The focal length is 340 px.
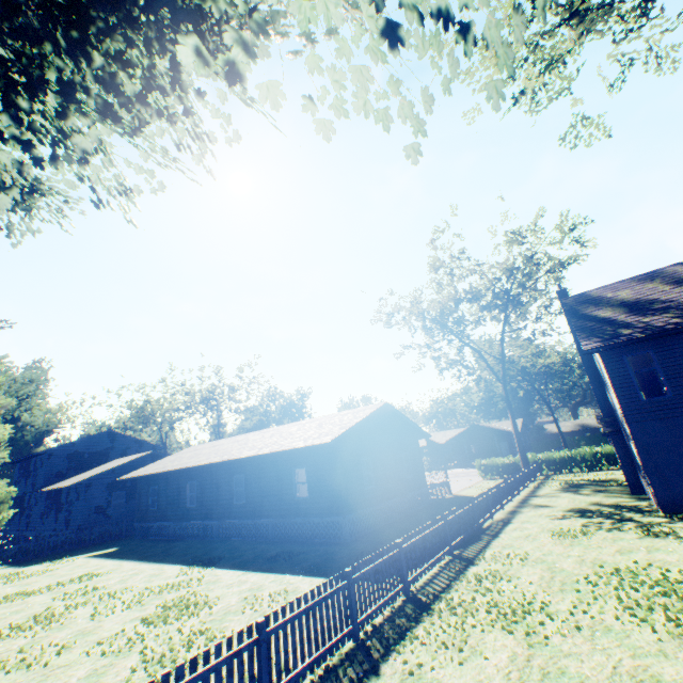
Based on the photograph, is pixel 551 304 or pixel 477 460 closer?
pixel 551 304

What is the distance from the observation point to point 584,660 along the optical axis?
5.58m

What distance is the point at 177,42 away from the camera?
8.80 metres

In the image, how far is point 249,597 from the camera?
10.5 m

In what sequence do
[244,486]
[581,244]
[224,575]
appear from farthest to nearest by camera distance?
[581,244], [244,486], [224,575]

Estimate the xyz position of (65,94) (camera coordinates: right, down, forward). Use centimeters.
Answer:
(-588, -527, 728)

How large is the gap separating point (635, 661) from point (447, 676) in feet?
9.65

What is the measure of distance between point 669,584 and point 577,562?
230cm

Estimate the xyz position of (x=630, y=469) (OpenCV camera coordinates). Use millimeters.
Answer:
(15308, 6763, 18109)

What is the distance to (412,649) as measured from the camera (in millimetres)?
6445

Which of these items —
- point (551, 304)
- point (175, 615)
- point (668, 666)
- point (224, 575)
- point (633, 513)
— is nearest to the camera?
point (668, 666)

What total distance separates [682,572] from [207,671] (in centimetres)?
1069

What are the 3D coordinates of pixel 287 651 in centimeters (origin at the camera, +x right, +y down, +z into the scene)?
(-92, 529, 583)

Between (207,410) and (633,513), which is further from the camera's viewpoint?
(207,410)

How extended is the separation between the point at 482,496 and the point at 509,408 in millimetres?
17527

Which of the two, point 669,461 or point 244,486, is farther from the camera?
point 244,486

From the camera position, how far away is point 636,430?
47.4 ft

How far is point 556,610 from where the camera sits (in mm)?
7234

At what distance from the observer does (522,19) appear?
7395 millimetres

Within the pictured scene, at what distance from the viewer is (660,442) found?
1398 centimetres

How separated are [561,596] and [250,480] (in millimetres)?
16376

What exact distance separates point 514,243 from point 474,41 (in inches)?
978

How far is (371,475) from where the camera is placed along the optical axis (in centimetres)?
1903
